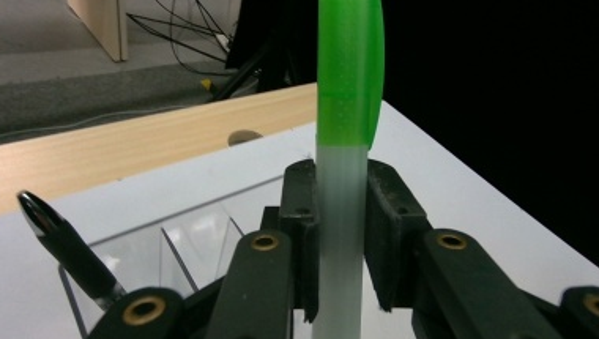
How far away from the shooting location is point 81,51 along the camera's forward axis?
5.114 feet

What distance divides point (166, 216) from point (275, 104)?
0.832 feet

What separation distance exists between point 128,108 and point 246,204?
127.7cm

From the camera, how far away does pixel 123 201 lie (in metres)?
0.288

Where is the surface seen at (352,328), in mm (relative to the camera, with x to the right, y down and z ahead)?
(13, 40, 86)

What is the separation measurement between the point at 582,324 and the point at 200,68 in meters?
1.833

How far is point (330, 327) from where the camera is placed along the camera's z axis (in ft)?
0.279

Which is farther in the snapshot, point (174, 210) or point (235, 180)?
point (235, 180)

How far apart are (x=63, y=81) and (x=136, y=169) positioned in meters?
1.354

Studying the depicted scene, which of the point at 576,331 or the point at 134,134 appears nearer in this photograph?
the point at 576,331

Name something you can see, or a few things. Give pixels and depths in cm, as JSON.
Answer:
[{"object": "black pen", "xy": [65, 248], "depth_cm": 13.4}]

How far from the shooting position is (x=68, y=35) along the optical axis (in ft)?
5.299

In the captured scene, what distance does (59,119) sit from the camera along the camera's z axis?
1.245 metres

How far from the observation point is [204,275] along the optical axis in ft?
0.860

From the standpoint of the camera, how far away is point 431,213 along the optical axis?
0.385 m

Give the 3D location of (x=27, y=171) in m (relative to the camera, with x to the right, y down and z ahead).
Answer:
(-0.241, 0.001, 0.308)

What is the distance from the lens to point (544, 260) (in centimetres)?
38.2

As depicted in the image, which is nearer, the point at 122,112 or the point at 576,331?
the point at 576,331
